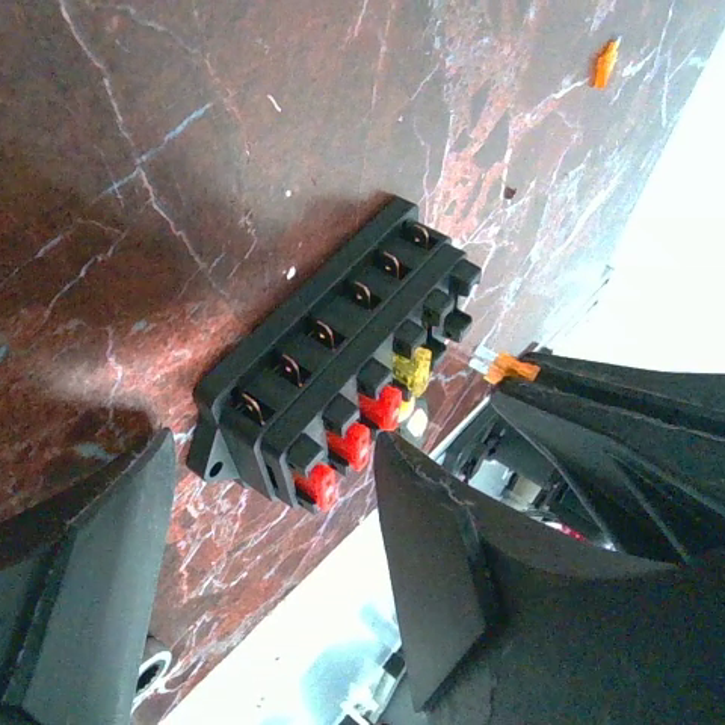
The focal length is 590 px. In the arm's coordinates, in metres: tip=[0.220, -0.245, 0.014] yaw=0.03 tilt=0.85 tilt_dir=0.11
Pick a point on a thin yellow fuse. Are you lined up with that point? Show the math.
Thin yellow fuse: at (411, 373)
Going straight down, the gripper lands at: (252, 435)
Gap right in the image: about 0.051 m
Gap up in the image: about -0.007 m, ignoring height (the point only appears above the landing spot because of the viewpoint)
Image right, in the arm's axes = (cos(yaw), sin(yaw)) = (cos(0.03), sin(0.03)) = (1.000, 0.030)
Image up, in the arm's axes = (-sin(yaw), cos(yaw)) = (-0.030, 1.000)
Move = gap right * image right + gap up * image up = 0.051 * (1.000, 0.030) + (-0.007) * (-0.030, 1.000) = (0.051, -0.005) m
Goal = tip + move = (0.220, -0.245) + (0.051, -0.005) = (0.271, -0.250) m
Distance to move = sqrt(0.051^2 + (-0.005)^2) = 0.051 m
Lined up (within 0.02 m)? 0.051 >= 0.02, so no
